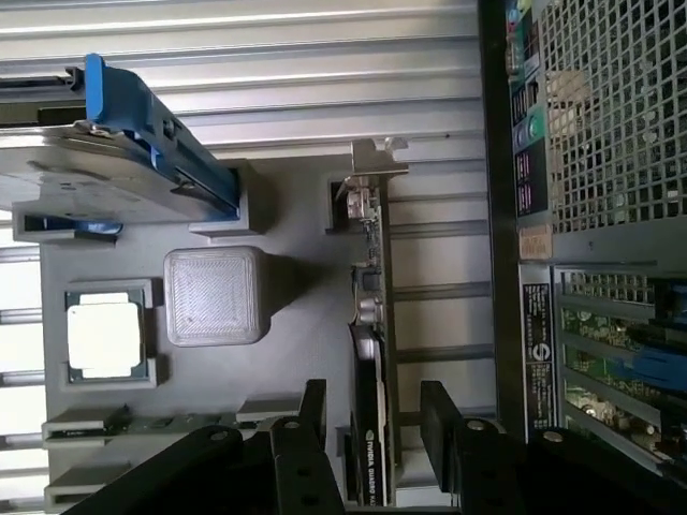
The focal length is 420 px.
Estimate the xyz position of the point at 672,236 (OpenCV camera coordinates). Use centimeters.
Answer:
(10.4, -0.8, 13.1)

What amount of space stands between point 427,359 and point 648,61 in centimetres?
18.8

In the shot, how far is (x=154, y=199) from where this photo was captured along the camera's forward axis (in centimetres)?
18.7

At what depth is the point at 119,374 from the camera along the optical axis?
24.5 cm

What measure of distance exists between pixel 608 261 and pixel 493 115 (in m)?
0.122

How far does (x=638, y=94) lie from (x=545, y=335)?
0.146 meters

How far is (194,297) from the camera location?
12.0cm

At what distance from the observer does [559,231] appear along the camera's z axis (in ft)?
0.662

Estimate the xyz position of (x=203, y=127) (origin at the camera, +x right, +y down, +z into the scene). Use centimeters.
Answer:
(-8.9, -8.7, 27.0)

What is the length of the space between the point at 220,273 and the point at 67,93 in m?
0.062

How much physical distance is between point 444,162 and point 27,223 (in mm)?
242

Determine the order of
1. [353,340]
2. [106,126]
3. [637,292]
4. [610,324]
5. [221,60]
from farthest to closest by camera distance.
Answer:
[221,60] → [610,324] → [353,340] → [637,292] → [106,126]

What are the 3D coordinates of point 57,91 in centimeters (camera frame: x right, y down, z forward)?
(-7.6, -4.6, 11.1)

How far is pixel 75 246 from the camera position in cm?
25.7

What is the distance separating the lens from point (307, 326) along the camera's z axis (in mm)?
260

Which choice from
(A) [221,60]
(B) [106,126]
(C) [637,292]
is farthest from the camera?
(A) [221,60]

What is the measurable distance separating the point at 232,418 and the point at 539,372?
0.182m

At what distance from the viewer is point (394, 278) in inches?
10.57

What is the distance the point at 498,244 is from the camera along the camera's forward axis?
24.9 centimetres

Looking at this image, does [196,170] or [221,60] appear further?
[221,60]

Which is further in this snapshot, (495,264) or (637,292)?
(495,264)

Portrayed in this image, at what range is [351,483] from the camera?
22.5 cm

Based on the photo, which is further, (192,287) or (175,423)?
(175,423)
